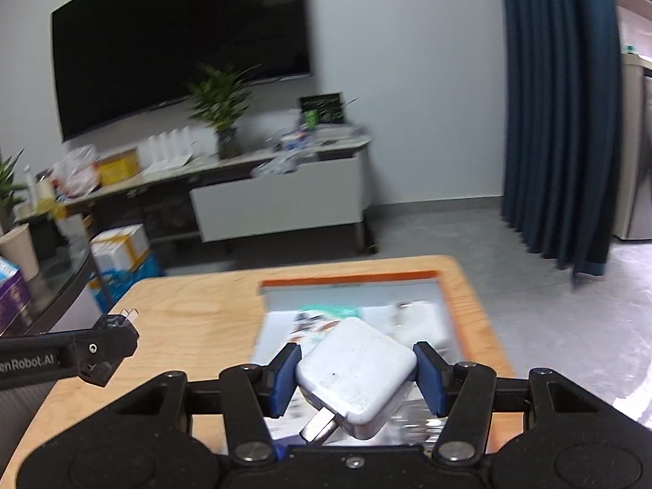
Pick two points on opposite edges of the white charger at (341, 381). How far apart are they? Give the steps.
Physical size ≈ 3.8 cm
Edges: (307, 355), (389, 418)
Apparent size = √((389 − 307)² + (418 − 355)²) = 103 px
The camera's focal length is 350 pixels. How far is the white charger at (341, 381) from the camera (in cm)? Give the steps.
Distance from the camera = focal length × physical size / apparent size = 350 × 3.8 / 103 = 12.9 cm
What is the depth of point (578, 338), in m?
0.853
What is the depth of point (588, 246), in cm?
95.5
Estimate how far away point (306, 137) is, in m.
1.308
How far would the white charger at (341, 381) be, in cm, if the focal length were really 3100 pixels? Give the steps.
Distance from the camera = focal length × physical size / apparent size = 3100 × 3.8 / 103 = 114.4 cm
